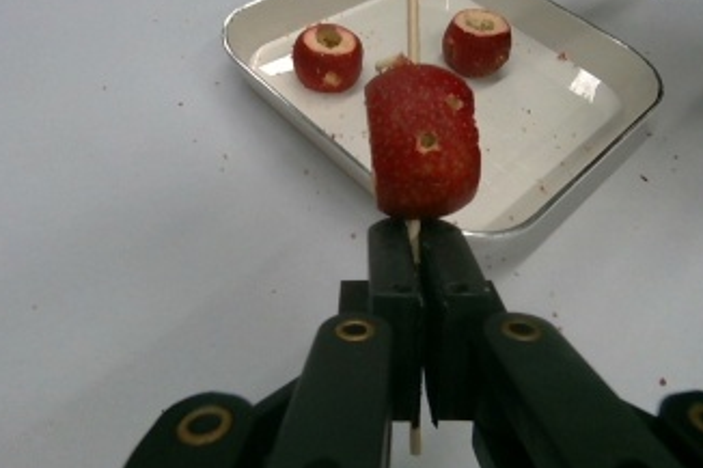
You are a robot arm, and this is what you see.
**So which is further, the shallow white tray or the red fruit located at (423, 136)?**
The shallow white tray

**How wide does the hand have to open to take the red fruit located at (423, 136)?**
19 millimetres

**Give me the longest visible dimension of the red fruit located at (423, 136).**
27 millimetres

**How far do you reckon the shallow white tray located at (570, 95) is from the red fruit located at (423, 136)?**
168 millimetres

